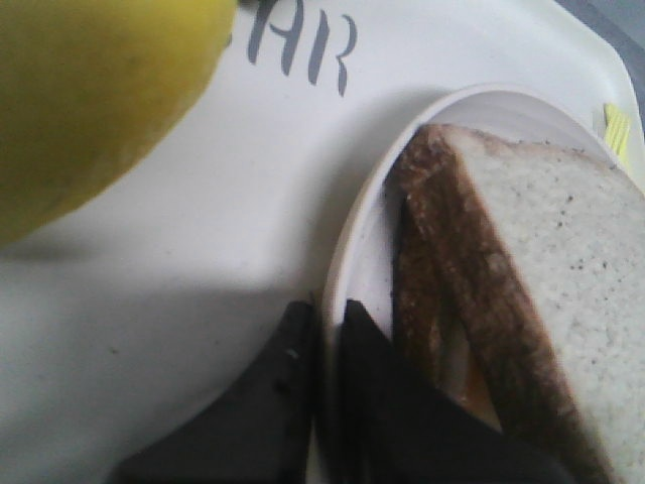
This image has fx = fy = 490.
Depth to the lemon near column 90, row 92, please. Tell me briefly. The camera is separated from the lemon near column 90, row 92 by 6.4 cm.
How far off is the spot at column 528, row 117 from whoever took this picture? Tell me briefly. The z-distance from the camera to the spot at column 528, row 117 is 19.7 cm.
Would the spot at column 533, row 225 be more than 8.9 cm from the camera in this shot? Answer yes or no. Yes
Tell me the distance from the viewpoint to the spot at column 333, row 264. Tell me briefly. The spot at column 333, row 264 lies at roughly 12.5 cm from the camera.
